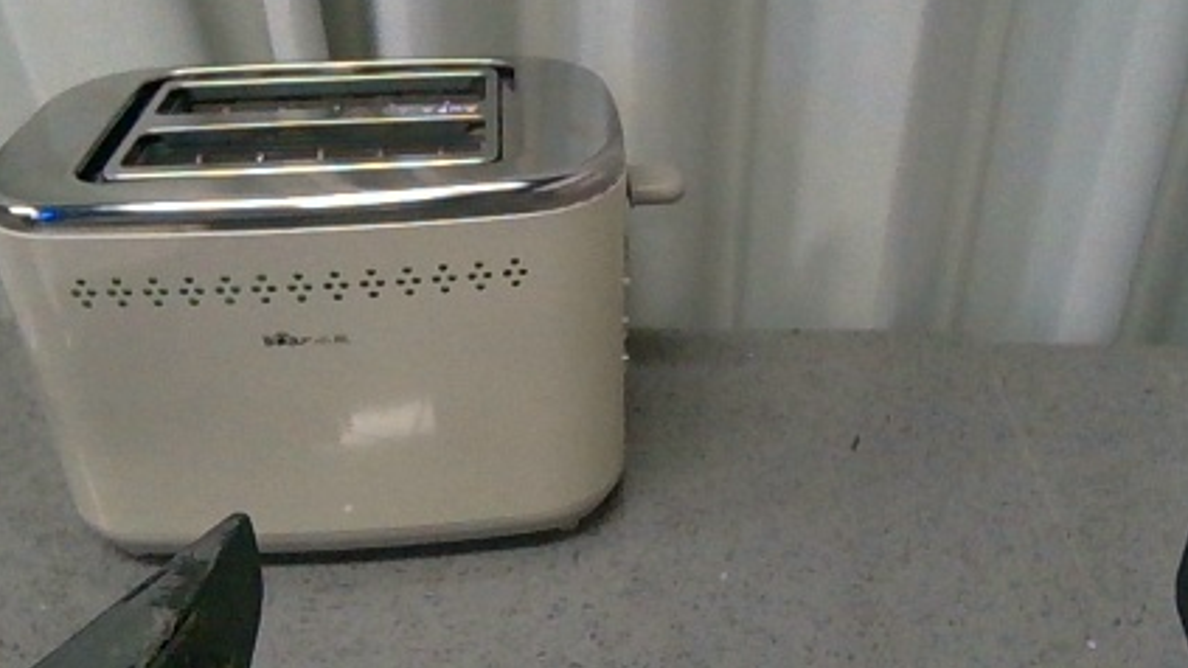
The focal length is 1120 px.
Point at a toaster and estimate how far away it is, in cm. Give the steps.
Position in the image: (313, 296)
Endpoints: (19, 317), (625, 295)
Span in pixels = sqrt((625 - 19)^2 + (317 - 295)^2) = 606 px
Physical span: about 23.7 cm
Depth = focal length * physical span / span in pixels = 1120 * 23.7 / 606 = 43.8 cm
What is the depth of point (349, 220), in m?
0.408
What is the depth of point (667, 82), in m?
0.611
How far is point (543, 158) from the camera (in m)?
0.431
